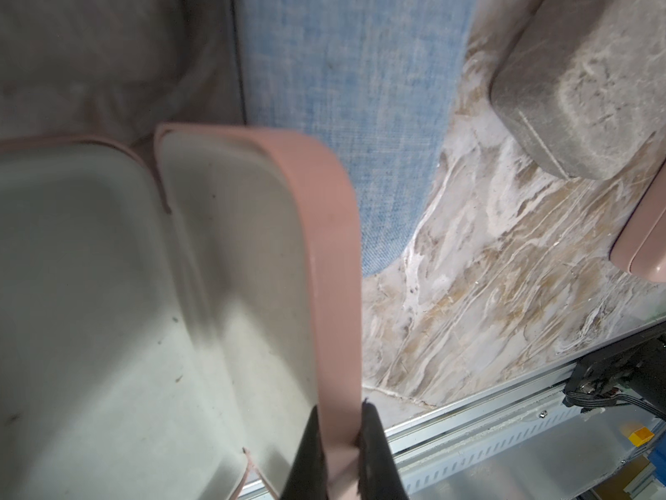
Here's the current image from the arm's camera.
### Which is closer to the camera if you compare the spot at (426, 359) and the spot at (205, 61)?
the spot at (205, 61)

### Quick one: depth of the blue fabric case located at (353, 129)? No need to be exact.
76mm

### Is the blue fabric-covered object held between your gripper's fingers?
No, the blue fabric-covered object is not between the fingers.

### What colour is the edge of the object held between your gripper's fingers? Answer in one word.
Pink

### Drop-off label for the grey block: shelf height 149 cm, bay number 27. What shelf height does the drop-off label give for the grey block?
The label gives a shelf height of 149 cm.

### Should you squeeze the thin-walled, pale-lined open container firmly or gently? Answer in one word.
Gently

